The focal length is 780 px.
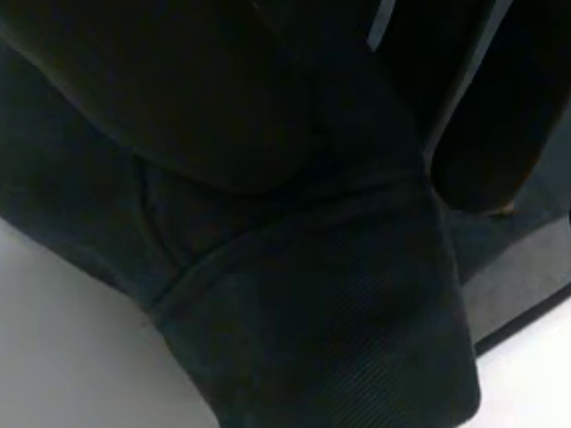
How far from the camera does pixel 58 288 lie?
0.158m

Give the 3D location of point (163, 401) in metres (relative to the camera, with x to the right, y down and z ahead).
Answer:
(-0.024, 0.037, 0.156)

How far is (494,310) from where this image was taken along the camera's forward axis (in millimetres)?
213

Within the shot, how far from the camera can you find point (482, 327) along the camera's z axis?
20.9 cm

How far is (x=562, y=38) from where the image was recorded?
0.127 metres

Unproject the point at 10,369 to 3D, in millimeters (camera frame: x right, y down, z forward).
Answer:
(-49, 28, 146)

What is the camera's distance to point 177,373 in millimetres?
160

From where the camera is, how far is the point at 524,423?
7.94 inches

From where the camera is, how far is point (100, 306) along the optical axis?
6.30 inches

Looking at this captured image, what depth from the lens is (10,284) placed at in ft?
0.505

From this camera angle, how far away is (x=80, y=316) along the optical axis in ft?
0.516
